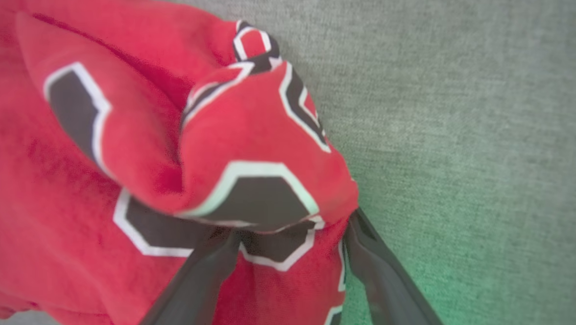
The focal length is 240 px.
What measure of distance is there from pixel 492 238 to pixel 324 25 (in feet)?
0.317

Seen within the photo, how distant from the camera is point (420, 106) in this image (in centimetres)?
8.5

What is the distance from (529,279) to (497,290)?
0.011 meters

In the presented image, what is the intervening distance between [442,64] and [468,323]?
9.3 centimetres

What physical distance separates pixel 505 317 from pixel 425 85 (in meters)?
0.087

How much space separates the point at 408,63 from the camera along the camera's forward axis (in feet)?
0.280

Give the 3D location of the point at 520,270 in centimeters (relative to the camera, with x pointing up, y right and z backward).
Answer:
(-3.7, 8.1, -8.0)

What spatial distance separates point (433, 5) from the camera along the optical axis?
0.084 metres

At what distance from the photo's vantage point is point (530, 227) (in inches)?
3.13

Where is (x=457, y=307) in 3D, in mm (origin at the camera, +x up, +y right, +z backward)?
(-52, 61, -85)

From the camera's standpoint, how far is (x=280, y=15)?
0.094 m

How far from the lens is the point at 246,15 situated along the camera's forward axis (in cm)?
9.6

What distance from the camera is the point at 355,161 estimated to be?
3.50 inches

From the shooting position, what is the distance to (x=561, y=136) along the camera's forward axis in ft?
0.253

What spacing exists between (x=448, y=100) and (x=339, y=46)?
4.3cm

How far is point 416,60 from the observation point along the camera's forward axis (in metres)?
0.085

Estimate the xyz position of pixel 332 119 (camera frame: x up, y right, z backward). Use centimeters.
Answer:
(1.6, 1.6, -9.0)

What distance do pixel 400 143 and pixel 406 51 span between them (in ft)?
0.107
